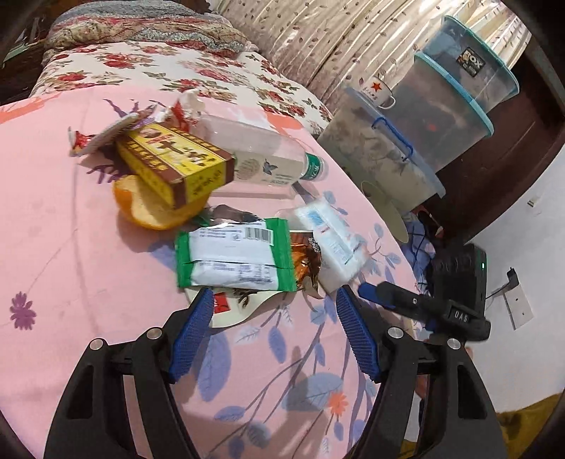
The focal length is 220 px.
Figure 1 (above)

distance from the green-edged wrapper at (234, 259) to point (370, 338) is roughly 0.11 m
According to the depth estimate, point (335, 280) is 0.21 m from the camera.
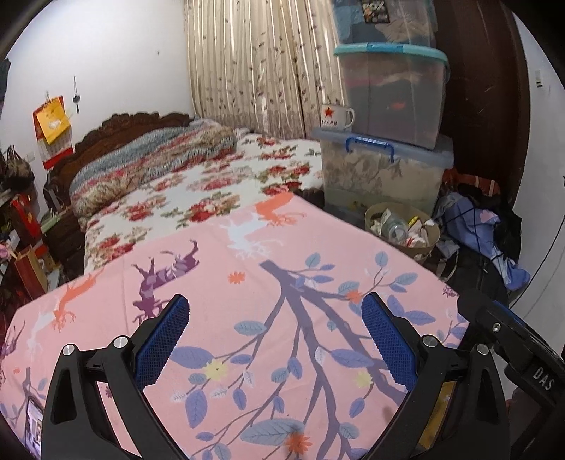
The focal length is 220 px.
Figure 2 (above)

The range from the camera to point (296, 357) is 0.25 m.
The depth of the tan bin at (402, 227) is 0.44 m.
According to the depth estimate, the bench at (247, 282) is 0.37 m from the camera.
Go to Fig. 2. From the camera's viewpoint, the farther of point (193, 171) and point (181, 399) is point (193, 171).
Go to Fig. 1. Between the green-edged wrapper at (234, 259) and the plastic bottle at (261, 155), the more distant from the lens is the plastic bottle.
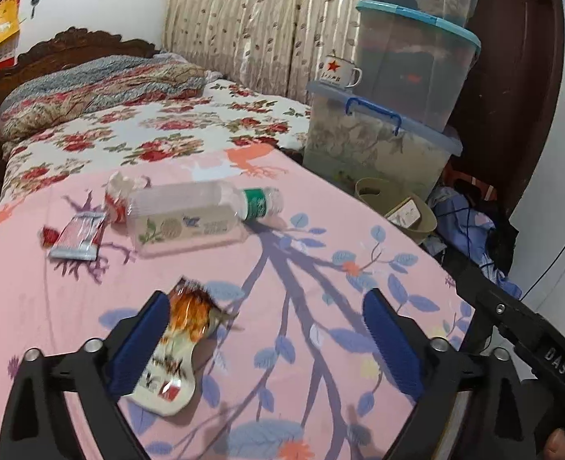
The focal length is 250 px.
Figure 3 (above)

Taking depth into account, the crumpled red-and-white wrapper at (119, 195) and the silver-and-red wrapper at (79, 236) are 0.08 m apart.
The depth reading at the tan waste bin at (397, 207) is 0.56 m.
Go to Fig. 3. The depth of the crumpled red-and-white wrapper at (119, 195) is 0.26 m.
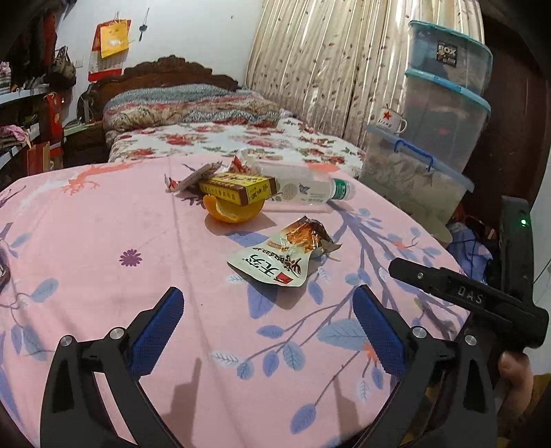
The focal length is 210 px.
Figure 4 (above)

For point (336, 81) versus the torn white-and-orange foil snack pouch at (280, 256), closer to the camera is the torn white-and-orange foil snack pouch at (280, 256).
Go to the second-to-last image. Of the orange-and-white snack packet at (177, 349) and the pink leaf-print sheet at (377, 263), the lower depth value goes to the orange-and-white snack packet.
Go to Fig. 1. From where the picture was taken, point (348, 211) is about 0.38 m away.
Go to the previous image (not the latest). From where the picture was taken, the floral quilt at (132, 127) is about 0.81 m away.
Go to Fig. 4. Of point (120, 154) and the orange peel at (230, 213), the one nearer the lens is the orange peel at (230, 213).
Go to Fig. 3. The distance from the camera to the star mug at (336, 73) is 0.58 m.
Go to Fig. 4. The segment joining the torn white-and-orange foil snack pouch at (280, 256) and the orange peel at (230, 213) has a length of 0.08 m.
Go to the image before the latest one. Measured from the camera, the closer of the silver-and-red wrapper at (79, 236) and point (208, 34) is the silver-and-red wrapper at (79, 236).
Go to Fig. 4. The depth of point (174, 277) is 0.19 m.
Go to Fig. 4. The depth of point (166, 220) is 0.25 m.
